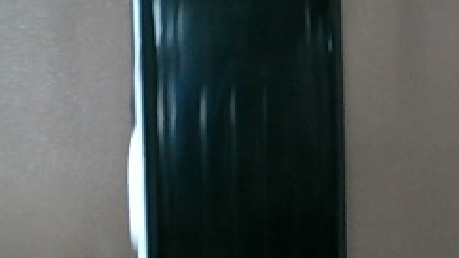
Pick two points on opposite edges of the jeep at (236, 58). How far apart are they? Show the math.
Physical size ~ 3.9 cm
Opposite edges: (132, 55), (341, 61)
Apparent size = sqrt((341 - 132)**2 + (61 - 55)**2) = 209 px
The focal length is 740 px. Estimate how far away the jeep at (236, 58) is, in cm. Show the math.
Depth = focal length * physical size / apparent size = 740 * 3.9 / 209 = 13.8 cm
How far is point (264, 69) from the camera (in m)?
0.14
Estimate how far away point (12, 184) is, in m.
0.19
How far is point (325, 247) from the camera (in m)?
0.14
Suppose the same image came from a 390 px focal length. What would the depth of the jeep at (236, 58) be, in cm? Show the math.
Depth = focal length * physical size / apparent size = 390 * 3.9 / 209 = 7.3 cm
